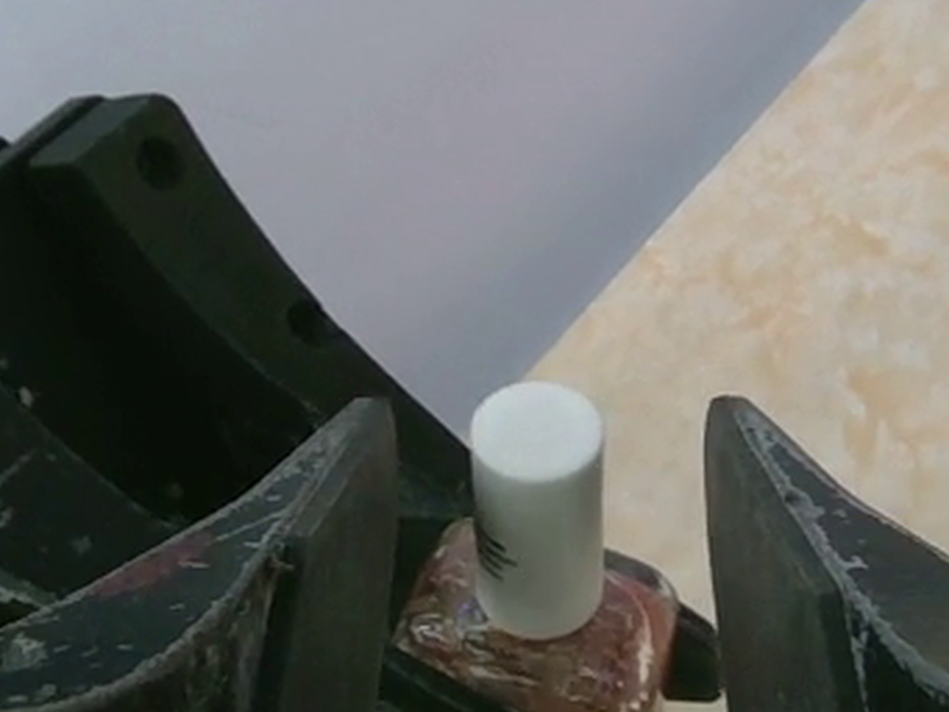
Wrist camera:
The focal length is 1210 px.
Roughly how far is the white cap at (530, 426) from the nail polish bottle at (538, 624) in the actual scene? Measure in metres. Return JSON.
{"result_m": 0.031}
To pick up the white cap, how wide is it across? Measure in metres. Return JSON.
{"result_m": 0.014}
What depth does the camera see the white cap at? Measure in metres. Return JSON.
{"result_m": 0.137}
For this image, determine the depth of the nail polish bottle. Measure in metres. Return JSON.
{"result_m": 0.152}
